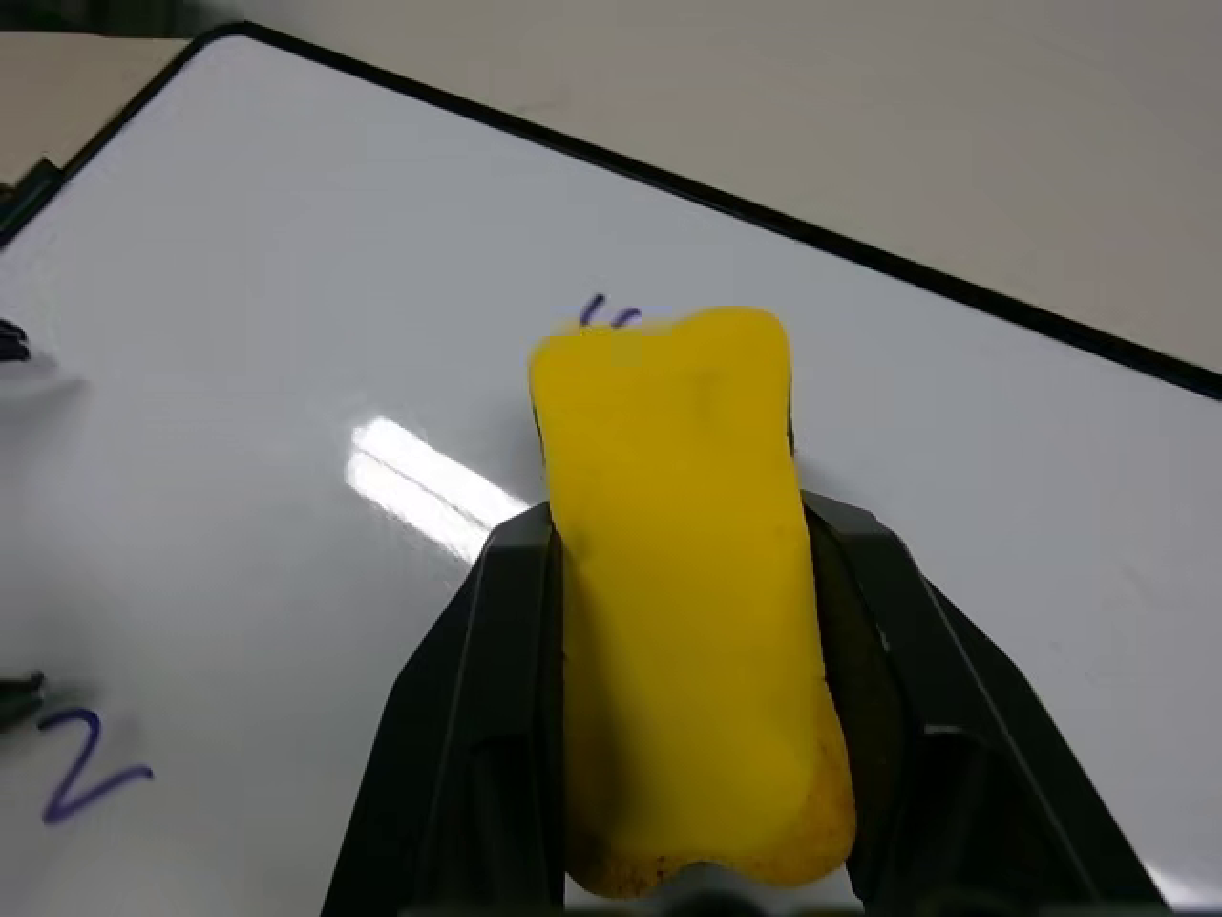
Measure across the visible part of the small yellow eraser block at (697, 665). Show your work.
True span ≈ 6.5 cm
Edge pixels: (672, 325), (712, 860)
Apparent span = sqrt((712 - 672)^2 + (860 - 325)^2) = 536 px
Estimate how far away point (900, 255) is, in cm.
14.8
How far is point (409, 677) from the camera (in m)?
0.07
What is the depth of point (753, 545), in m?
0.08
